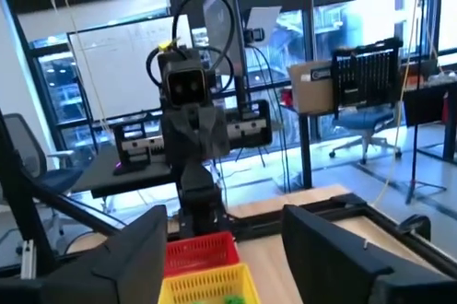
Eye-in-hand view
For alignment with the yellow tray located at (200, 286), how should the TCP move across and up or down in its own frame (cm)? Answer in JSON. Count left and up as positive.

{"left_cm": 1.2, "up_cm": -32.0}

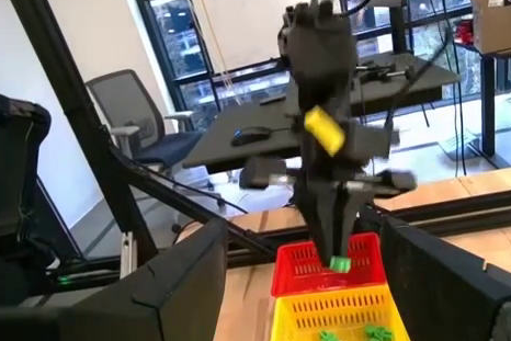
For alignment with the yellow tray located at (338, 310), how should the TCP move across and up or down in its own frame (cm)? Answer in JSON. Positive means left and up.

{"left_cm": -6.9, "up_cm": -27.0}

